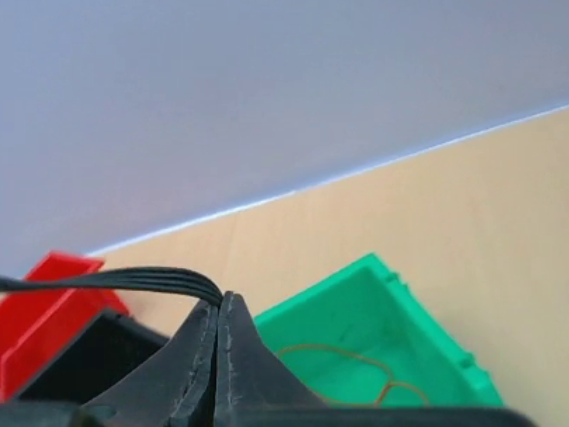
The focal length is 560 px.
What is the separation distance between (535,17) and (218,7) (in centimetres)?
30.5

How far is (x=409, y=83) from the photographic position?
0.596 meters

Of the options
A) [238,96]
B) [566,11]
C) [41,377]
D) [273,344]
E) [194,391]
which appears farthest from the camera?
[238,96]

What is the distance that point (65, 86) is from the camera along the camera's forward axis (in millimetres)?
635

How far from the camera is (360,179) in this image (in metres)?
0.642

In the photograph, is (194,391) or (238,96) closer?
(194,391)

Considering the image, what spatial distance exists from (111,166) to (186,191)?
0.328 feet

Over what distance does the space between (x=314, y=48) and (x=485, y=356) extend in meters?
0.349

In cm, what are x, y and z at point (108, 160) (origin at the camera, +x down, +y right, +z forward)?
(-6.7, -22.3, 69.2)

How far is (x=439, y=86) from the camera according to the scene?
595mm

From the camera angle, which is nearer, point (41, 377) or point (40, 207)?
point (41, 377)

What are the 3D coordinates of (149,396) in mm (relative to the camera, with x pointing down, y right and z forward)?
(27, -20, 79)

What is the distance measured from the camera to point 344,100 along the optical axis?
614 mm

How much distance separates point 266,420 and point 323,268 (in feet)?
1.673

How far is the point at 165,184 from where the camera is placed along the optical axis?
2.313 ft

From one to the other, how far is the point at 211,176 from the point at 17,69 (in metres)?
0.258

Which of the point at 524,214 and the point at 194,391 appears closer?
the point at 194,391

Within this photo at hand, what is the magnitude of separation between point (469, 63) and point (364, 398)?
0.359 m

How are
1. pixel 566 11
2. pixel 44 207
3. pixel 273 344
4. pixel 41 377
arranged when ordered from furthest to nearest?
pixel 44 207
pixel 566 11
pixel 41 377
pixel 273 344

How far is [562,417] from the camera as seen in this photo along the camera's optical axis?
1.100 ft

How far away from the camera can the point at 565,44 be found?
55.9 cm

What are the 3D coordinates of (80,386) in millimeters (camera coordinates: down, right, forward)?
(157, -184, 481)

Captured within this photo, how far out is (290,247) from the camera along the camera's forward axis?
23.31 inches
